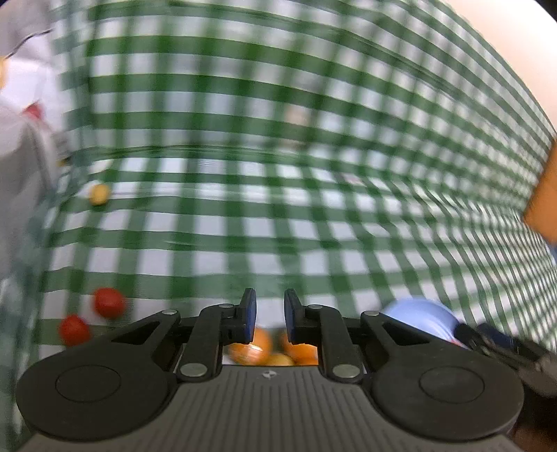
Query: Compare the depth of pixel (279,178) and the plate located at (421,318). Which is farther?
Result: Pixel (279,178)
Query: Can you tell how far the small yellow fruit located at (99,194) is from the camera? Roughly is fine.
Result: 26 centimeters
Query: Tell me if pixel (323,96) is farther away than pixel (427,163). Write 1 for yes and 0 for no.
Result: 0
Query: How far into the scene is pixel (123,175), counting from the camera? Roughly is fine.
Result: 31 centimeters
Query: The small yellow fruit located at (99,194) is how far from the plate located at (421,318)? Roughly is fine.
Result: 42 centimeters
